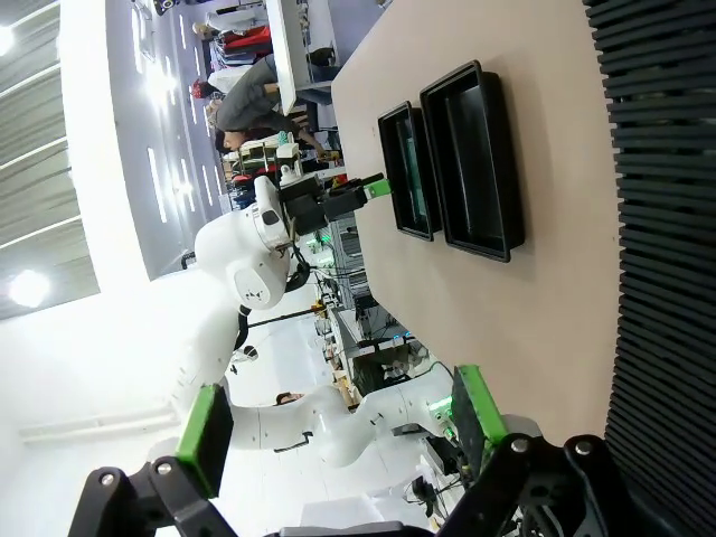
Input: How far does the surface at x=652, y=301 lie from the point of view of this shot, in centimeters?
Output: I'd say 21cm.
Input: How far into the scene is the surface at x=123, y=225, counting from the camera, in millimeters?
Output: Estimated at 3720mm.
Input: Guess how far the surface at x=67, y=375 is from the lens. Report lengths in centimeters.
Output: Roughly 385cm.
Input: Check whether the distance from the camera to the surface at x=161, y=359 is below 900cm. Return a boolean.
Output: true
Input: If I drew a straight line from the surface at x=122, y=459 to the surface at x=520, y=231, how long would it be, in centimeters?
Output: Somewhere around 487cm.
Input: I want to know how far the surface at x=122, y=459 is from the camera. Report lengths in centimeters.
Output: Around 370cm.
